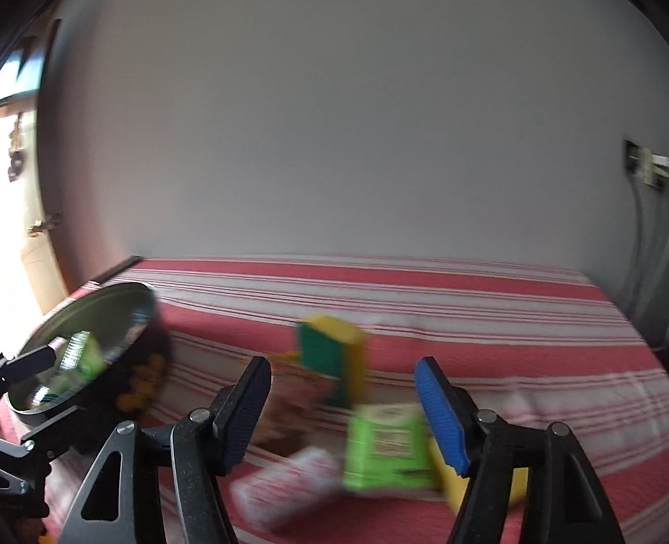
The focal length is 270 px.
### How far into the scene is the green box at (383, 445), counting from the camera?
0.143 m

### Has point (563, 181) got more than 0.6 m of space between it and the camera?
no

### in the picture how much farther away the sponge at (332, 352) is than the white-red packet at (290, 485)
0.065 m

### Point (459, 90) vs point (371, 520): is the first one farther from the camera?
yes

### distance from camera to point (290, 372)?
0.186 m

